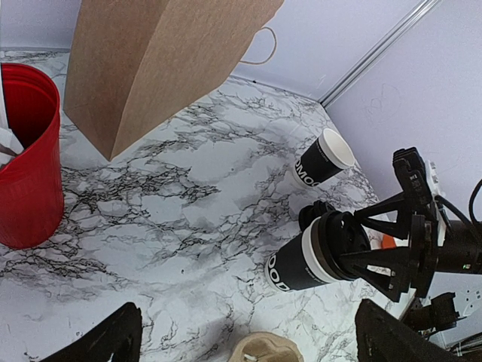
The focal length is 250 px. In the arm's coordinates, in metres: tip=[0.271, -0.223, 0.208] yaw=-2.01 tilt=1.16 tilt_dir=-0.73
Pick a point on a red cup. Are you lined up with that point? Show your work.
Red cup: at (31, 181)
Where the gripper would land if it went straight down: (146, 332)
Gap right in the picture ≈ -0.128 m
Gap up in the picture ≈ 0.072 m
Picture right, in the arm's axes = (cos(yaw), sin(yaw)) = (cos(-2.01), sin(-2.01)) = (-0.425, -0.905)
Picture up, in the arm's axes = (-sin(yaw), cos(yaw)) = (0.905, -0.425)
Move = gap right · picture right + gap up · picture up = -0.128 · (-0.425, -0.905) + 0.072 · (0.905, -0.425) = (0.120, 0.085) m
Goal = tip + move = (0.271, -0.223) + (0.120, 0.085) = (0.391, -0.138) m
Distance to move = √(0.120² + 0.085²) = 0.147 m
Lined up (within 0.02 m)? 0.147 ≥ 0.02, so no
